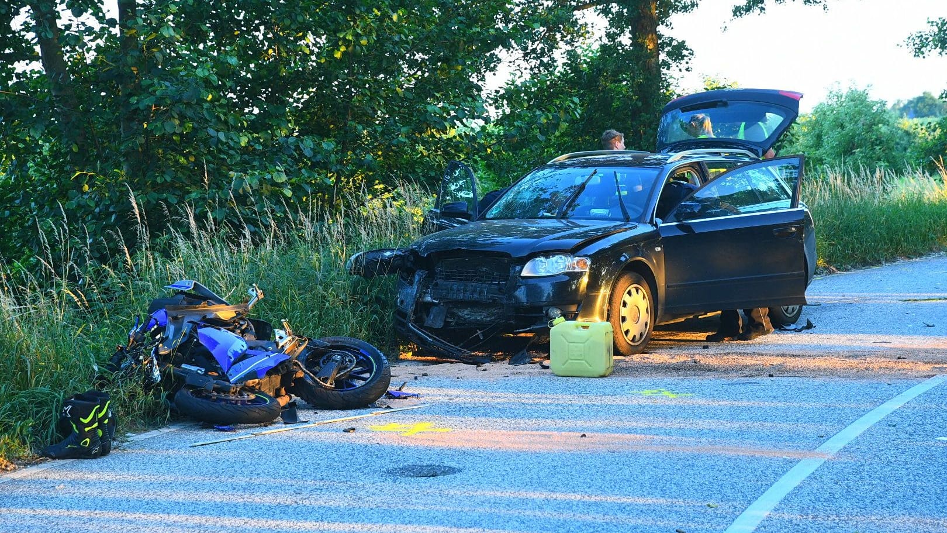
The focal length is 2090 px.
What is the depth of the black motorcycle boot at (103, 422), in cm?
1232.8
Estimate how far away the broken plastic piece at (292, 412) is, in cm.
1410.2
